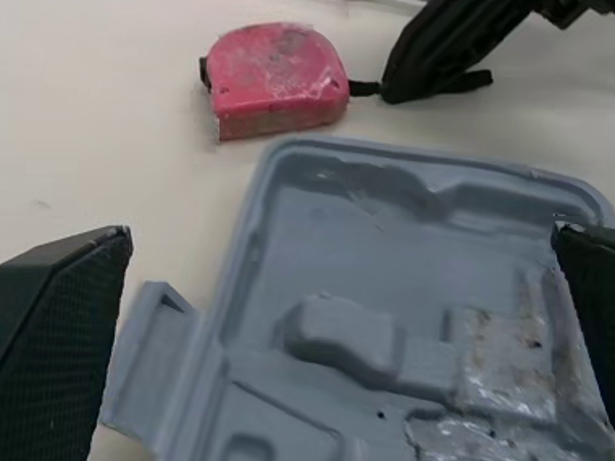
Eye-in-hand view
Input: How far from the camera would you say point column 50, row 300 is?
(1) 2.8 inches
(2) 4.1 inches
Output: 1
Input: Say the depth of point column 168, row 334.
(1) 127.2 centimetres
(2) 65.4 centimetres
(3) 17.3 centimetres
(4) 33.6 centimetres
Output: 3
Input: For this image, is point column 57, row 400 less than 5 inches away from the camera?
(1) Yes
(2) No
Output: 1
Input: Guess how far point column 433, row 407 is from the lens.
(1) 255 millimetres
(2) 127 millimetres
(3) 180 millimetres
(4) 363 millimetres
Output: 3
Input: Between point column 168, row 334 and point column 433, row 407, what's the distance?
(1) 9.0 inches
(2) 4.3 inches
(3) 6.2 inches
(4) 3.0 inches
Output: 4
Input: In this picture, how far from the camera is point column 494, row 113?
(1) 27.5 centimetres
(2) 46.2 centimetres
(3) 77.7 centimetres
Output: 1
